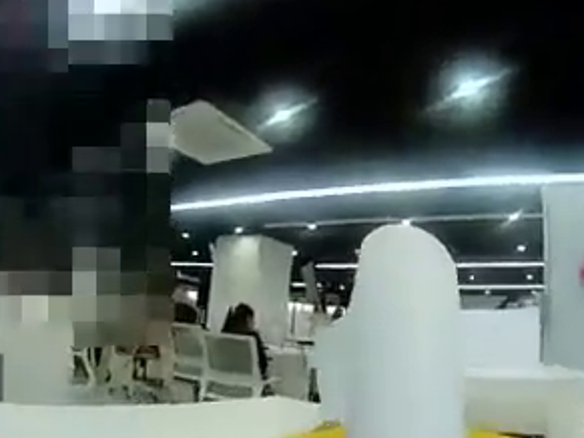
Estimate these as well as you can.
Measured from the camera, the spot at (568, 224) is 0.87m away.
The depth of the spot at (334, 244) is 5.71m.
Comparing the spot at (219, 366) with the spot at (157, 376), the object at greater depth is the spot at (157, 376).
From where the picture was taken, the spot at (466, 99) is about 3.06m away.
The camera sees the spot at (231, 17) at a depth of 2.64m.
